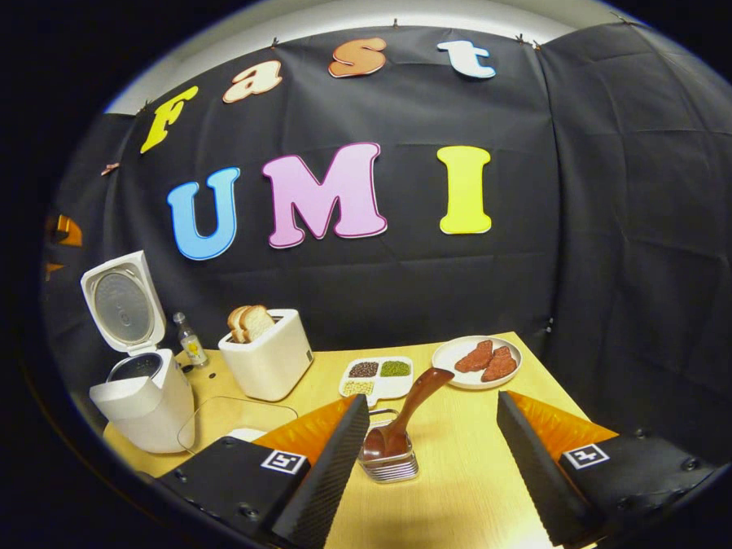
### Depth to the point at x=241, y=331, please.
49 centimeters

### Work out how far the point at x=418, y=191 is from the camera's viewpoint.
68 centimeters

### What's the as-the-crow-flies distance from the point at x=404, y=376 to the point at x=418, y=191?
54 centimeters

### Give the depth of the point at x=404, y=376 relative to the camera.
51 centimeters

